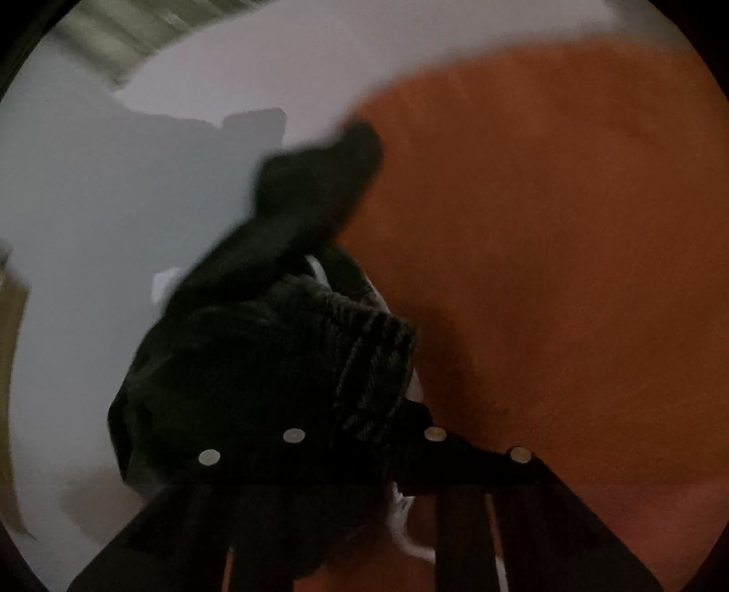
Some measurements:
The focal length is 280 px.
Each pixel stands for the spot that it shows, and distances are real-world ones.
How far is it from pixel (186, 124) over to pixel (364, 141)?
Around 0.301 m.
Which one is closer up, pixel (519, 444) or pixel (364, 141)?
Pixel (519, 444).
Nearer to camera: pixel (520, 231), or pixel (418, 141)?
Pixel (520, 231).
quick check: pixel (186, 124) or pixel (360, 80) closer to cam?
Pixel (186, 124).
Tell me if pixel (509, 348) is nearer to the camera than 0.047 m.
No.
